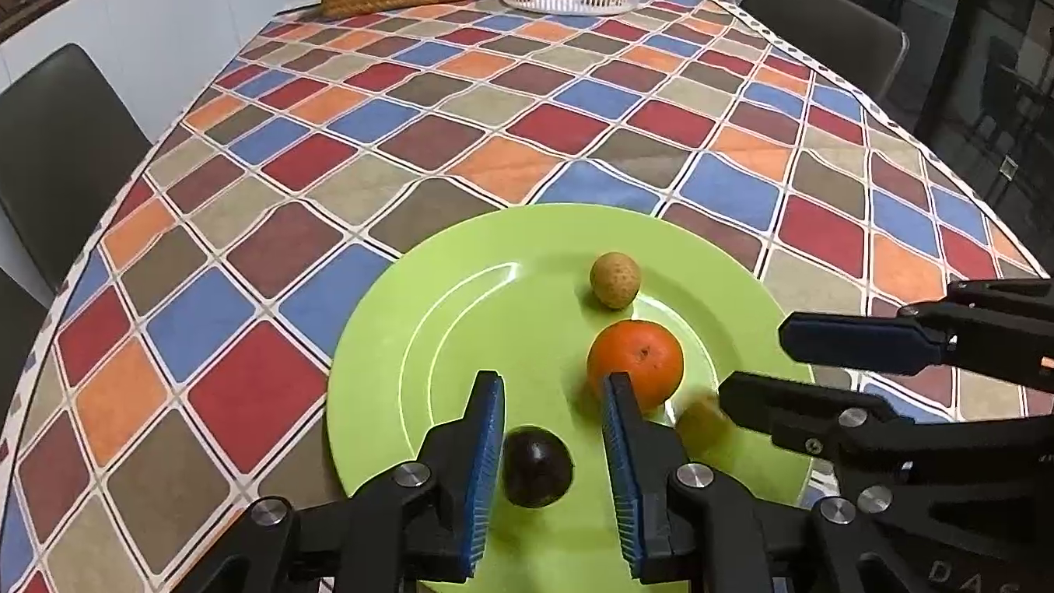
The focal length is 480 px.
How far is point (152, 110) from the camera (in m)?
0.897
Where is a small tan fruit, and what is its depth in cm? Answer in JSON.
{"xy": [616, 274], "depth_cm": 23.3}
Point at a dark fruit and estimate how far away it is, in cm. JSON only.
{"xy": [538, 471], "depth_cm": 14.9}
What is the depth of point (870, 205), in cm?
33.8
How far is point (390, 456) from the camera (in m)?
0.172
